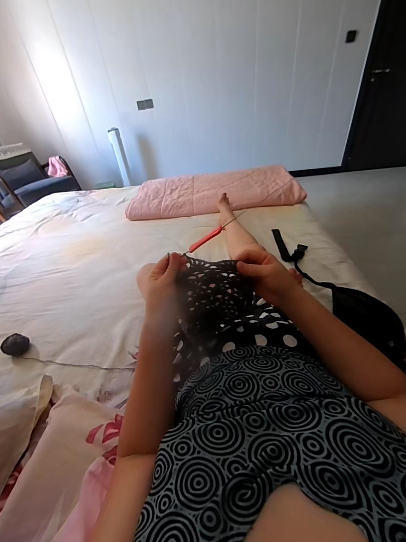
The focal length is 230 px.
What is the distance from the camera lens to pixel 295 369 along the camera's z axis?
31.9 cm

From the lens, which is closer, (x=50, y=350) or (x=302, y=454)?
(x=302, y=454)

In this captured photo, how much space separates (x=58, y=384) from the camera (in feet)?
1.85

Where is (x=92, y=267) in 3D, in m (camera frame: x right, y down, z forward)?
(-0.461, -0.015, 0.979)

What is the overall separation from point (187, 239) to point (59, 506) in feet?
3.00

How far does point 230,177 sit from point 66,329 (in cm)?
123.0

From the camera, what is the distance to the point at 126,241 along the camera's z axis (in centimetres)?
110.0

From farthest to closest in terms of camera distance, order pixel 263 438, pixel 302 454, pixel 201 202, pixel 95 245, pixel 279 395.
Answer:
pixel 201 202 > pixel 95 245 > pixel 279 395 > pixel 263 438 > pixel 302 454

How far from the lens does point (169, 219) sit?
4.086ft

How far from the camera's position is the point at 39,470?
14.11 inches

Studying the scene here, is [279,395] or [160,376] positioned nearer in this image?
[279,395]

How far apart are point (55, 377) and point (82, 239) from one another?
2.440 ft

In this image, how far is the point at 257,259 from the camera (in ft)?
1.25

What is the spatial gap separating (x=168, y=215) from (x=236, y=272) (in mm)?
952

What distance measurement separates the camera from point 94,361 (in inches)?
24.17

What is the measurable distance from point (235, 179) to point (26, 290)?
1.20 meters

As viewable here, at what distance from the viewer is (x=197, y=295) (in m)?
0.37

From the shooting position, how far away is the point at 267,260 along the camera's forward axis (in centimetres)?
37.5

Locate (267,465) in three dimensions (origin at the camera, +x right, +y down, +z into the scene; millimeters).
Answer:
(60, 180, 217)

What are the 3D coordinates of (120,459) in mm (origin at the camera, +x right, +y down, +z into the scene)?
(-111, 252, 314)

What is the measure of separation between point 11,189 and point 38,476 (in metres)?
2.45

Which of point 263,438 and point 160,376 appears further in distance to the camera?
point 160,376

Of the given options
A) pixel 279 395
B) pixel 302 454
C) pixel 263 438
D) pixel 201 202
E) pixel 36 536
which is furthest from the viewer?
pixel 201 202
